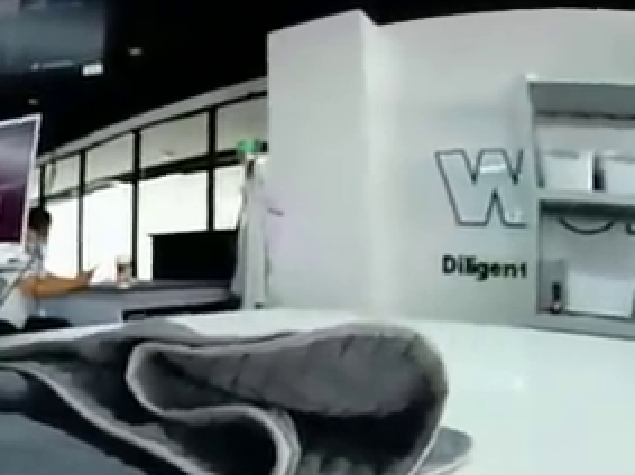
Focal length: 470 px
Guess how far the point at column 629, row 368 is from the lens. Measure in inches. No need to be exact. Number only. 23
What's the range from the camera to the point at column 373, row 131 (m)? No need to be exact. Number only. 2.88
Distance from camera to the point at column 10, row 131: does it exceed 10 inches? Yes
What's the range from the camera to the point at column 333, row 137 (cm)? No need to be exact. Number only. 295
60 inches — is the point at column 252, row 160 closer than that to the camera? No
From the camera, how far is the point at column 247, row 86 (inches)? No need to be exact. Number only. 161
